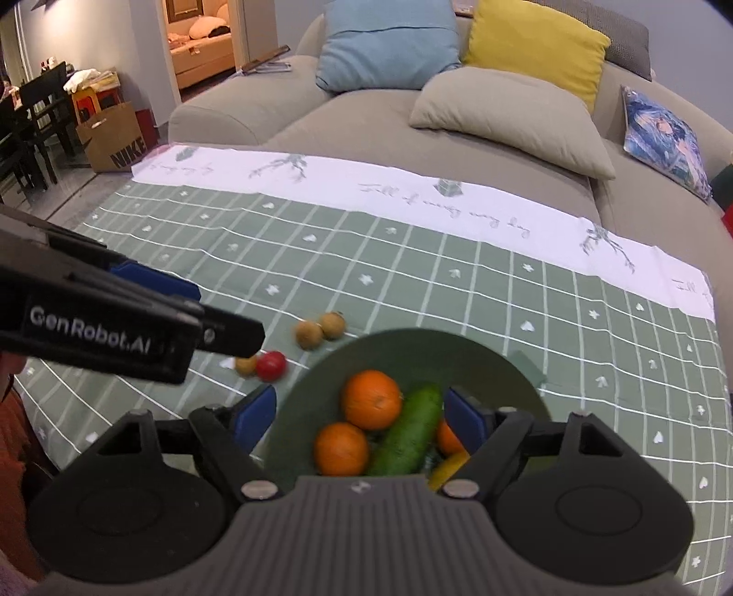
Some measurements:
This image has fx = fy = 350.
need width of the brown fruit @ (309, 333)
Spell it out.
twenty-seven millimetres

